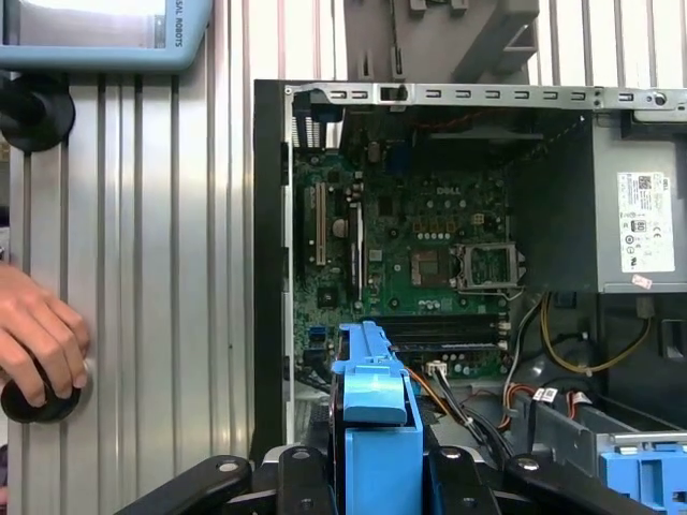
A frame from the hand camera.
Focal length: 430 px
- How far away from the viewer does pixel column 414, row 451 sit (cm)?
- about 12 centimeters
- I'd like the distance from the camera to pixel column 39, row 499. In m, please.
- about 0.44 meters
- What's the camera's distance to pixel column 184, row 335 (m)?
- about 0.46 meters
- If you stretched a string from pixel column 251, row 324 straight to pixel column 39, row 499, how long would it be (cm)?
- about 29 centimeters
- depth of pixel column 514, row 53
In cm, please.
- about 45 centimeters
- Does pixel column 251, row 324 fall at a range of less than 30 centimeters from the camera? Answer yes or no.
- no
